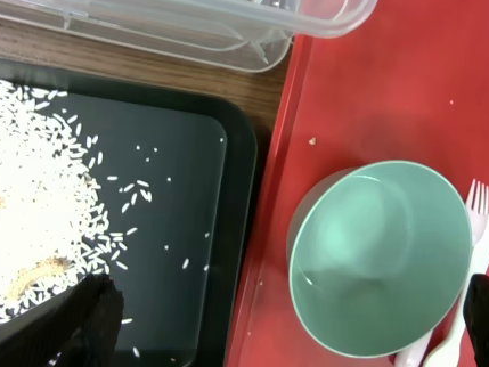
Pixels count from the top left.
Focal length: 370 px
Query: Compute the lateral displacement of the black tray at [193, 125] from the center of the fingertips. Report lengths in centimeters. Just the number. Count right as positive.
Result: -6
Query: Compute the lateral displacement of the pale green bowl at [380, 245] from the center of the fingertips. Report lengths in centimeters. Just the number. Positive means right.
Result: +6
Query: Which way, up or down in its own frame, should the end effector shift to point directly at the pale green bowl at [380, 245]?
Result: down
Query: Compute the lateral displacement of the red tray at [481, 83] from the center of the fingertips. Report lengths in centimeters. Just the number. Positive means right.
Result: +14
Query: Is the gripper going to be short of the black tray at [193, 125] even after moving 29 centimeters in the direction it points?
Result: No.
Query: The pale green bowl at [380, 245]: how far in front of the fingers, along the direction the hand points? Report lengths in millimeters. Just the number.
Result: 140
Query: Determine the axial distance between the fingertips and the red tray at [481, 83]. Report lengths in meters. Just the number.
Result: 0.20
